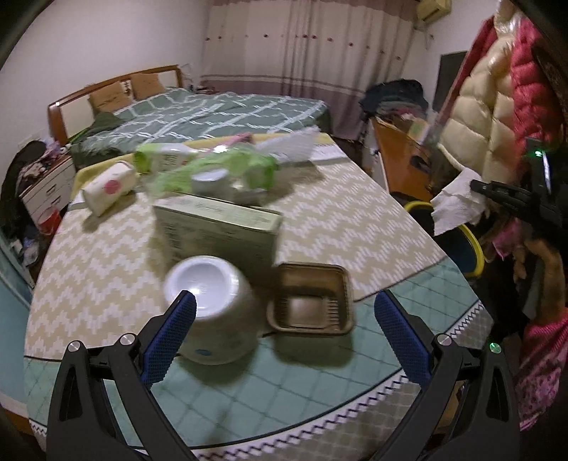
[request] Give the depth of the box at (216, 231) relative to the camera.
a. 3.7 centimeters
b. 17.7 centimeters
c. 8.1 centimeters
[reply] b.
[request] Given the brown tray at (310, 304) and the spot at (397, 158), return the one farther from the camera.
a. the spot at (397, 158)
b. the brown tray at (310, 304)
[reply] a.
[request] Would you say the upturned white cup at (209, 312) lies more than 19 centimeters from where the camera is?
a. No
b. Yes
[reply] a.
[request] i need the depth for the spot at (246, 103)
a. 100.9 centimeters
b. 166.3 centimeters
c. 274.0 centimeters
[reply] b.
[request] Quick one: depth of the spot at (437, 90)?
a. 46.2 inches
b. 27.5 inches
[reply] a.
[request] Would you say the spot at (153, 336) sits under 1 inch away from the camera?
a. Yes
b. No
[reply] b.
